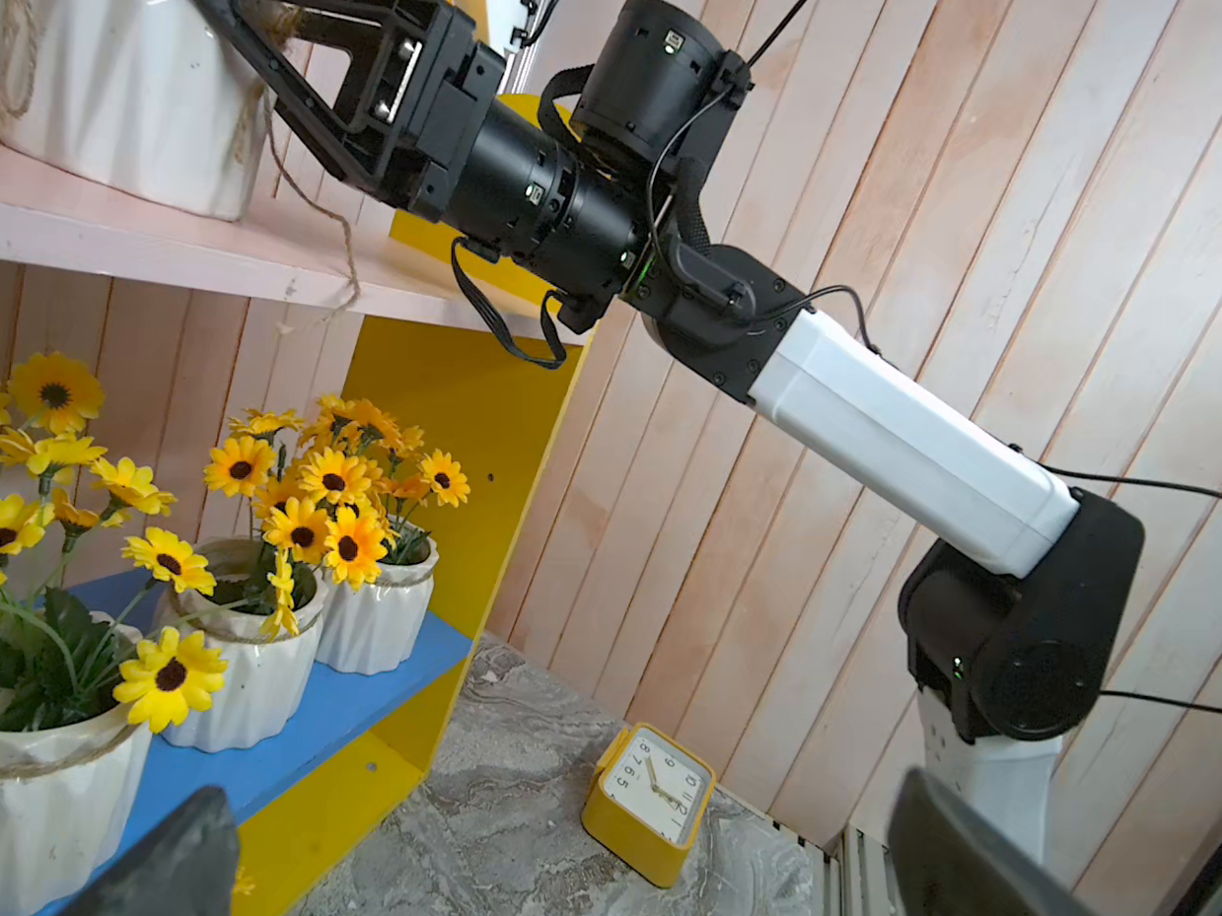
### Tell me the distance from the viewpoint to the yellow clock. [centimetres] Round it. Write numbers in words.
sixty-three centimetres

### open gripper how much for the yellow clock? [centimetres] Round it. Write numbers in words.
eleven centimetres

